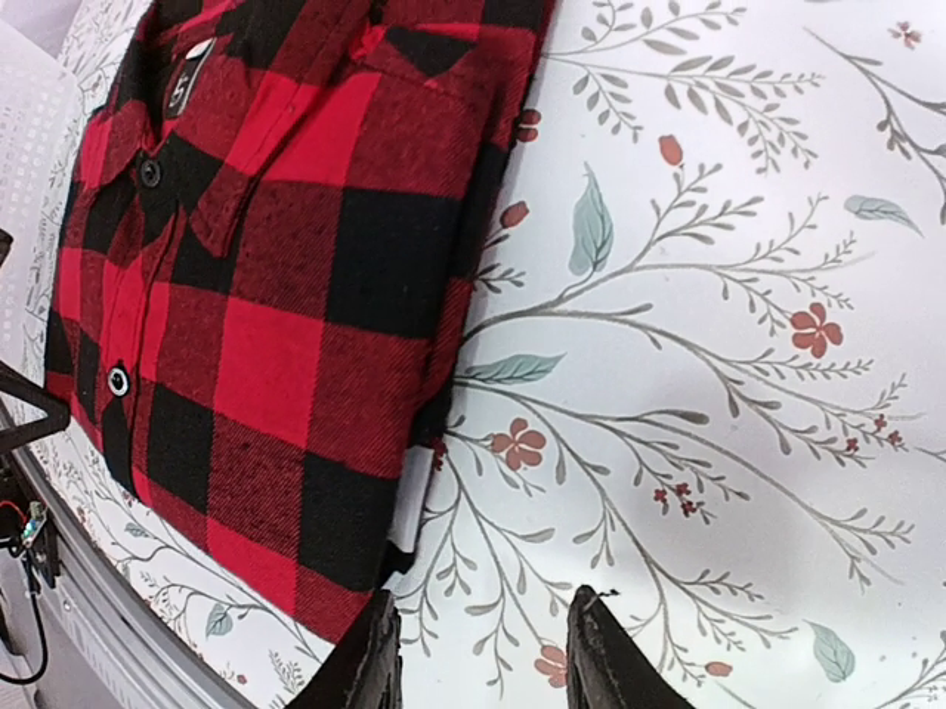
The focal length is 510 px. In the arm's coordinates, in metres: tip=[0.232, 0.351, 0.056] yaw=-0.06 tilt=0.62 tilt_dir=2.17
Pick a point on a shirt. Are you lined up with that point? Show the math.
Shirt: pixel (290, 163)
Going straight down, the gripper lands at: (549, 537)
Error right in the picture ~ -0.066 m
Error up in the picture ~ 0.113 m
Picture right, in the arm's axes = (cos(yaw), sin(yaw)) = (cos(-0.06), sin(-0.06)) = (0.998, -0.060)
Picture up, in the arm's axes = (-sin(yaw), cos(yaw)) = (0.060, 0.998)
Move = error right * picture right + error up * picture up = -0.066 * (0.998, -0.060) + 0.113 * (0.060, 0.998) = (-0.059, 0.117) m
Target = tip + move = (0.232, 0.351) + (-0.059, 0.117) = (0.173, 0.468) m
Length of the move = sqrt((-0.059)**2 + 0.117**2) = 0.131 m
Lined up (within 0.02 m)? 0.131 >= 0.02, so no
